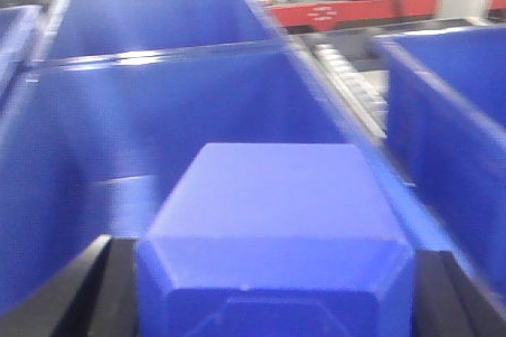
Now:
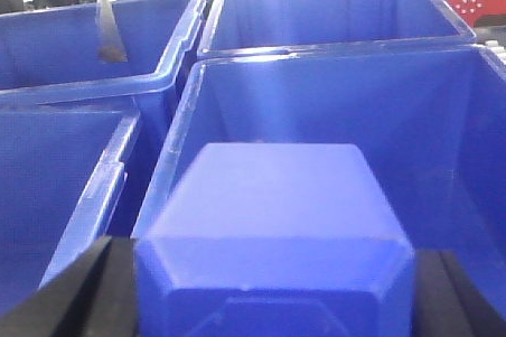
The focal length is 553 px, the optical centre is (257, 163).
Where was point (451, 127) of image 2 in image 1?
[273, 120]
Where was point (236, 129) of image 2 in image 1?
[75, 134]
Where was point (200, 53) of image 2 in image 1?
[32, 63]
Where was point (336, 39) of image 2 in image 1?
[183, 47]
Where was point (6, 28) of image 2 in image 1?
out of view
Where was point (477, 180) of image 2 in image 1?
hidden
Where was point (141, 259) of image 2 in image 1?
on the gripper
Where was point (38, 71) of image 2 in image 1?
out of view
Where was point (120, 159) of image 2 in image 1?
out of view
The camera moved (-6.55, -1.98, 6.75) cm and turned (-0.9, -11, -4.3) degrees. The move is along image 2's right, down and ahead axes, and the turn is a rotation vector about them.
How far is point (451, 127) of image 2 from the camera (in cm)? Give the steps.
Match in image 1: (273, 120)
Lens distortion: small
Without the rotation = (273, 120) rotated by (0.9, 11, 4.3) degrees = (385, 115)
Shift in x = 385 − 451 = -66 px
Pixels from centre = 385 − 257 = 128 px
Depth = (focal length × move right − pixels from centre × move ahead) ÷ shift = (553 × (-6.55) − 128 × 6.75) ÷ (-66) = (-3622.15 − 864) ÷ (-66) = -4486.15 ÷ (-66) = 68.0 cm
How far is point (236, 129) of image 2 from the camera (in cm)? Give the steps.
Match in image 1: (75, 134)
Lens distortion: small
Without the rotation = (75, 134) rotated by (0.9, 11, 4.3) degrees = (190, 118)
Shift in x = 190 − 236 = -46 px
Pixels from centre = 190 − 257 = -67 px
Depth = (focal length × move right − pixels from centre × move ahead) ÷ shift = (553 × (-6.55) − (-67) × 6.75) ÷ (-46) = (-3622.15 − (-452.25)) ÷ (-46) = -3169.9 ÷ (-46) = 68.9 cm
